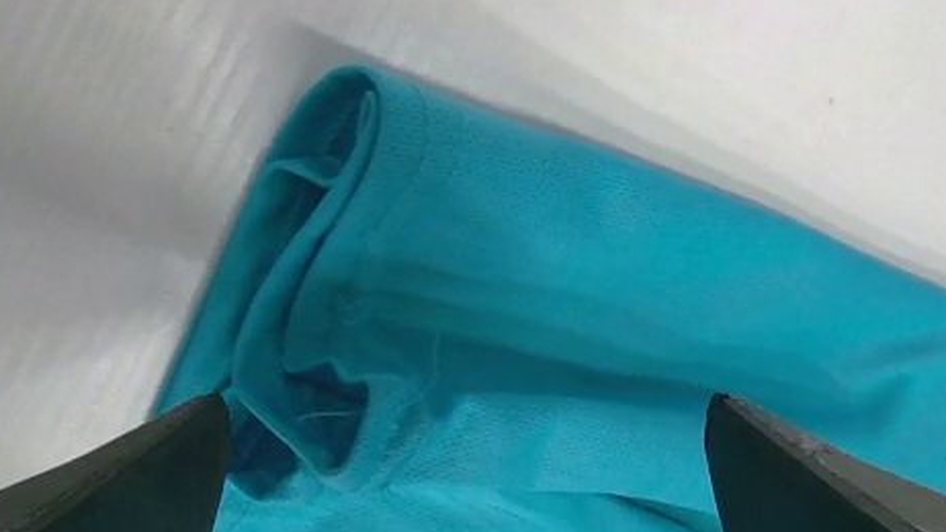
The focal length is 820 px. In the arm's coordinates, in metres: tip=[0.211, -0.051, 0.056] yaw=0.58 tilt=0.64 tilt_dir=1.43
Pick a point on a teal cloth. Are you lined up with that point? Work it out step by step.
Teal cloth: pixel (471, 326)
Where the gripper would land if lowered vertically: (400, 352)
Offset right in the picture ≈ 0.021 m
Offset up in the picture ≈ -0.001 m
Picture right, in the arm's axes = (cos(yaw), sin(yaw)) = (cos(0.58), sin(0.58)) = (0.836, 0.548)
Picture up, in the arm's axes = (-sin(yaw), cos(yaw)) = (-0.548, 0.836)
Move = offset right × picture right + offset up × picture up = 0.021 × (0.836, 0.548) + (-0.001) × (-0.548, 0.836) = (0.018, 0.011) m
New position = tip + move = (0.211, -0.051) + (0.018, 0.011) = (0.229, -0.040) m
Length of the move = √(0.018² + 0.011²) = 0.021 m
Lined up (within 0.02 m)? 0.021 ≥ 0.02, so no
